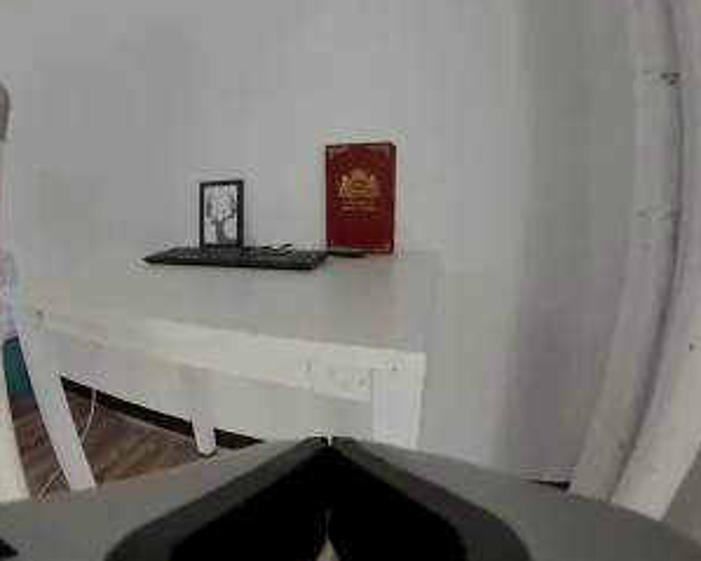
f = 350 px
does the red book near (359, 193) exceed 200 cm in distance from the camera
No

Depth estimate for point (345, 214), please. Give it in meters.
It's about 0.870 m away.

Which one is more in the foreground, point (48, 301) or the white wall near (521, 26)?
Point (48, 301).

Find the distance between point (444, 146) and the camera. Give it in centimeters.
It's about 80.8 cm away.

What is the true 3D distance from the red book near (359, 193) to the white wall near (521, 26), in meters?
0.572 m or so.

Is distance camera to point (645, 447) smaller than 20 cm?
No

